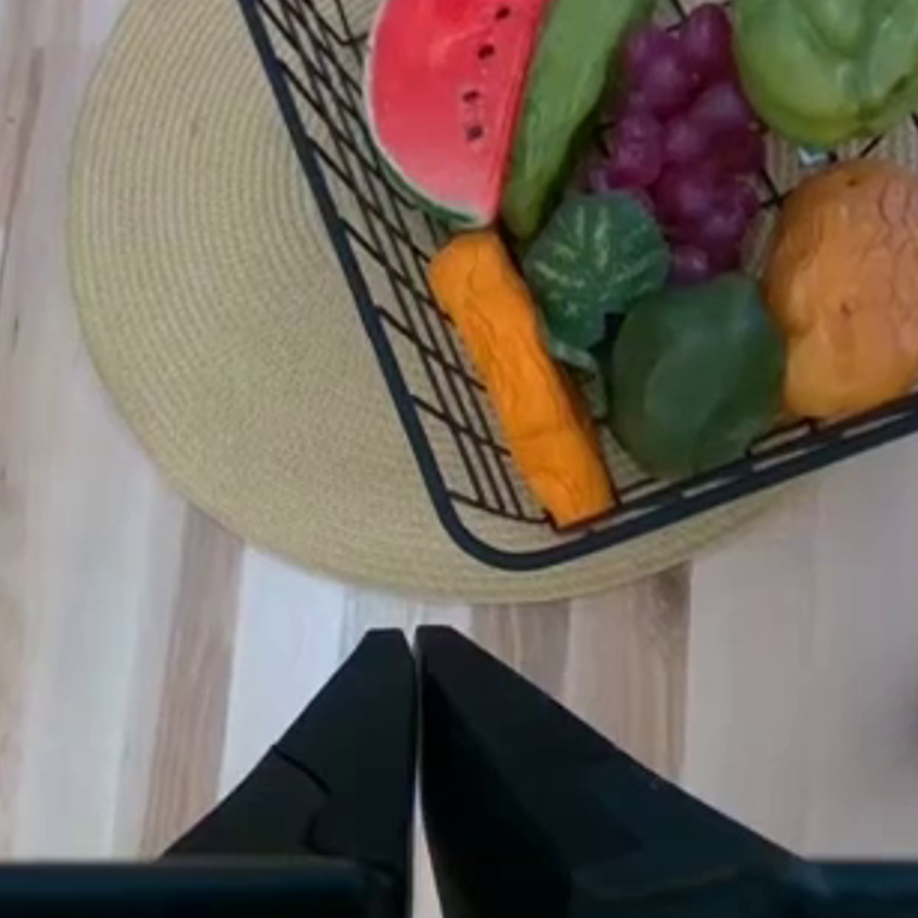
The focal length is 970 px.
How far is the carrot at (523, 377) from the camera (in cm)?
35.5
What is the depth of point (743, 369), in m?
0.318
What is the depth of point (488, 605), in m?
0.378
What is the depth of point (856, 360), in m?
0.315
